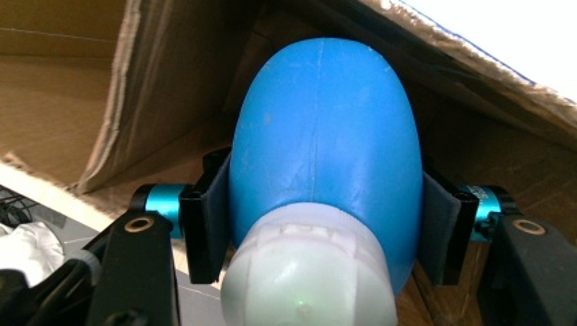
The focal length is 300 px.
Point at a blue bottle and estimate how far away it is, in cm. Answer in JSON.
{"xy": [325, 186], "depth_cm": 7.5}
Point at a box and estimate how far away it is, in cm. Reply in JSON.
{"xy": [127, 75], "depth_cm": 9.1}
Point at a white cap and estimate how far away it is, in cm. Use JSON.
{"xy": [306, 276], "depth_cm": 5.5}
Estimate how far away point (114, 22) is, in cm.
20.8
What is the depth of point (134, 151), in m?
0.124
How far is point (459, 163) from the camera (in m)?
0.188
